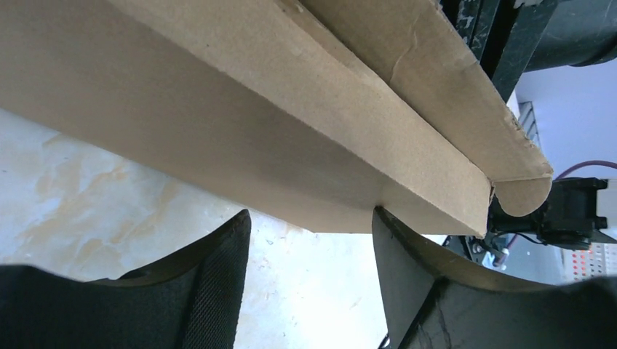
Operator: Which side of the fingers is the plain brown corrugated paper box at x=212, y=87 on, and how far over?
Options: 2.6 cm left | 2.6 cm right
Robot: 2.6 cm left
